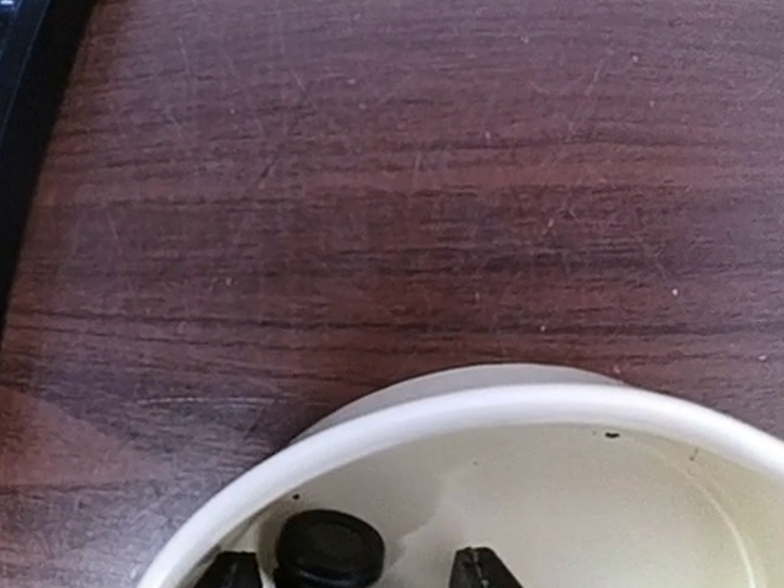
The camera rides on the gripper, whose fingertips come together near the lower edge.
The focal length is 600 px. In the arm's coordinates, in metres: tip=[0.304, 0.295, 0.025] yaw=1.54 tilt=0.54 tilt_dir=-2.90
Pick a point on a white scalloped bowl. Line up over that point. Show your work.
White scalloped bowl: at (697, 555)
Where the gripper would land: (354, 580)
Gap right in the picture ~ 0.063 m
Gap up in the picture ~ -0.002 m
Picture right, in the arm's axes = (cos(yaw), sin(yaw)) = (cos(1.54), sin(1.54)) = (0.031, 1.000)
Picture up, in the arm's axes = (-sin(yaw), cos(yaw)) = (-1.000, 0.031)
Move = gap right * picture right + gap up * picture up = 0.063 * (0.031, 1.000) + (-0.002) * (-1.000, 0.031) = (0.004, 0.063) m
Goal = tip + move = (0.304, 0.295) + (0.004, 0.063) = (0.308, 0.358) m
Length of the move = sqrt(0.004**2 + 0.063**2) = 0.063 m
Lined up already (within 0.02 m)? 0.063 >= 0.02, so no
